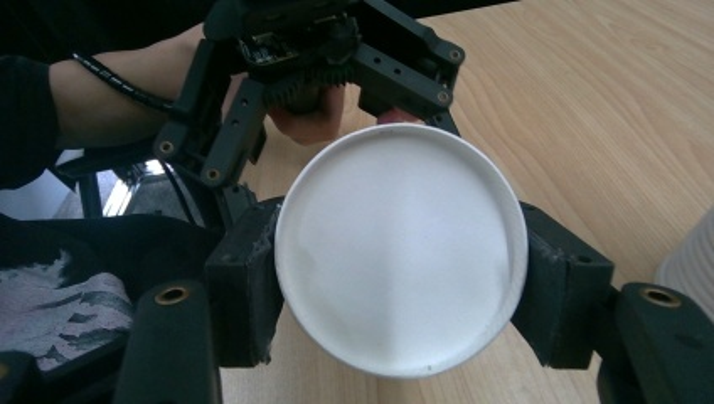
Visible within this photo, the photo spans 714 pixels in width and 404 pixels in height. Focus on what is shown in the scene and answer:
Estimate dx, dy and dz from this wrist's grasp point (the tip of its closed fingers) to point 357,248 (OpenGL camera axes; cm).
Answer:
(-0.8, -0.4, 3.0)

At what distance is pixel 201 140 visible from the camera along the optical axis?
15.9cm

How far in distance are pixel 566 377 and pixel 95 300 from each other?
0.290 m

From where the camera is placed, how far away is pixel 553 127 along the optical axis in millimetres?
289

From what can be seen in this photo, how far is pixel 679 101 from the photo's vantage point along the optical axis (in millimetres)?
289

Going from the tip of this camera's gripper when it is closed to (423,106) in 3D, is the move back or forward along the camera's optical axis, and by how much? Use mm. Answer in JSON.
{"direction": "forward", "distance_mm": 51}

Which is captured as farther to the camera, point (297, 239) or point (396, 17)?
point (396, 17)

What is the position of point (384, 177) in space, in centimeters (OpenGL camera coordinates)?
(0.6, 0.5, -8.3)

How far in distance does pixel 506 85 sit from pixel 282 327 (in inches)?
11.32

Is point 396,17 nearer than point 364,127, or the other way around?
point 396,17

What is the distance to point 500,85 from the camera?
0.340 meters

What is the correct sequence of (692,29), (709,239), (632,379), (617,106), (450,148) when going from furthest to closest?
(692,29)
(617,106)
(709,239)
(450,148)
(632,379)

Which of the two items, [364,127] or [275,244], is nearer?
[275,244]

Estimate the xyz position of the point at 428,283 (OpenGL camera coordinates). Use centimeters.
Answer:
(1.6, -1.8, -8.1)

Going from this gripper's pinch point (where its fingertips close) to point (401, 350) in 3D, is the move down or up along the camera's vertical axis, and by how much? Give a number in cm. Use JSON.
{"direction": "down", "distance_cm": 2.6}

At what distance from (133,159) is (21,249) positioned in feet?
0.478

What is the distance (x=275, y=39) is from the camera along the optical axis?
6.24 inches

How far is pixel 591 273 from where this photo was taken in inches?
2.65

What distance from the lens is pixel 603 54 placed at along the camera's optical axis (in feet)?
1.153

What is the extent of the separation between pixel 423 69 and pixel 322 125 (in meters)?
0.064

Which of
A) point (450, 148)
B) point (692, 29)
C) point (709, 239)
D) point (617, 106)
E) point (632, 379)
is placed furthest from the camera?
point (692, 29)

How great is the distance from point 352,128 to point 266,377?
21.0 cm

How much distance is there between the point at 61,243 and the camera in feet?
0.964

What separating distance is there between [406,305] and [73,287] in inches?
11.14

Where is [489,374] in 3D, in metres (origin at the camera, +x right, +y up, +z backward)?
(0.063, -0.082, -0.173)

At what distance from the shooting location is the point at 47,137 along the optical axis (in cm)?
31.3

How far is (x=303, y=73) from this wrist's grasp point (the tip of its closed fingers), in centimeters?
9.0
